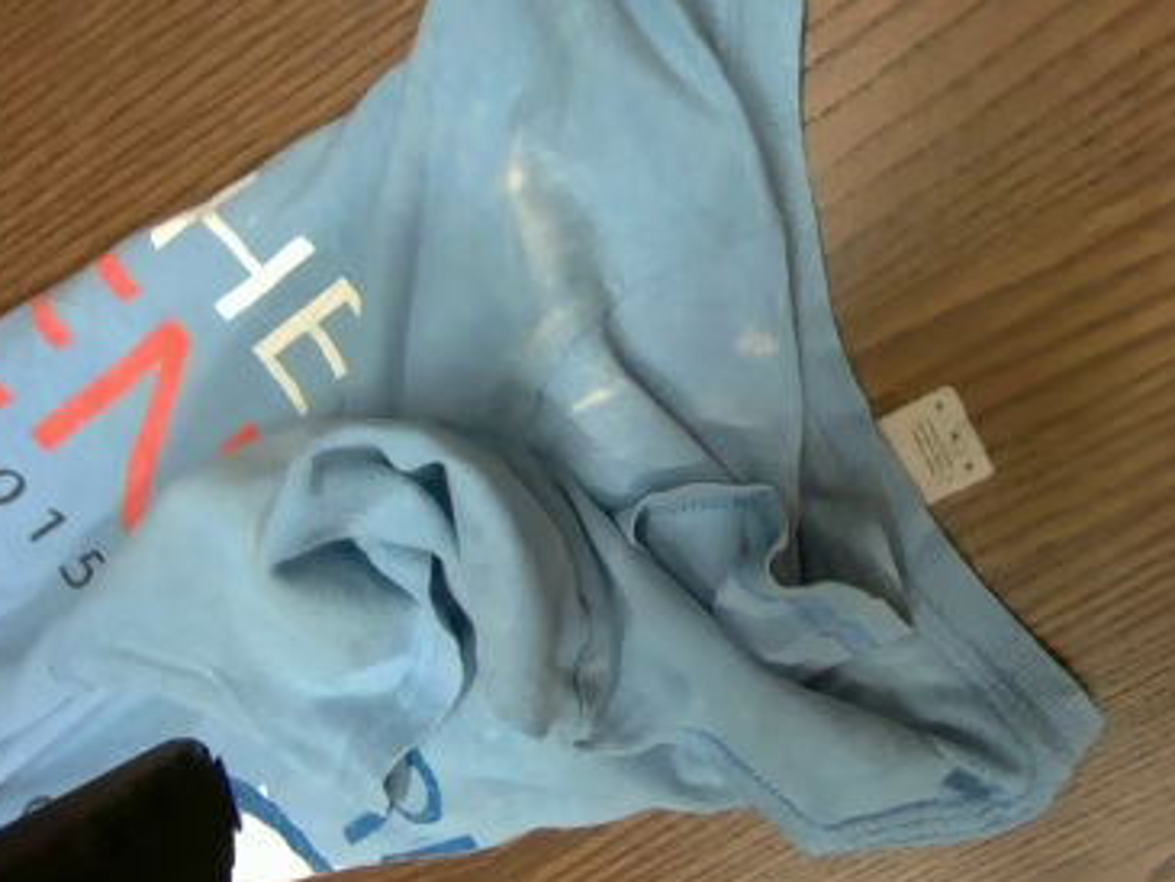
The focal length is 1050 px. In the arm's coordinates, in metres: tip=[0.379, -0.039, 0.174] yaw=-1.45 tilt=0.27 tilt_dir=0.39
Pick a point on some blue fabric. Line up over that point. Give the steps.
Blue fabric: at (400, 497)
Going straight down, the gripper lands at: (772, 441)
Gap right in the picture ≈ -0.075 m
Gap up in the picture ≈ -0.003 m
Picture right, in the arm's axes = (cos(yaw), sin(yaw)) = (cos(-1.45), sin(-1.45)) = (0.121, -0.993)
Picture up, in the arm's axes = (-sin(yaw), cos(yaw)) = (0.993, 0.121)
Move = gap right * picture right + gap up * picture up = -0.075 * (0.121, -0.993) + (-0.003) * (0.993, 0.121) = (-0.012, 0.074) m
Target = tip + move = (0.379, -0.039) + (-0.012, 0.074) = (0.367, 0.035) m
Distance to move = sqrt((-0.012)^2 + 0.074^2) = 0.075 m
Lined up before the move (within 0.02 m)? 0.075 >= 0.02, so no
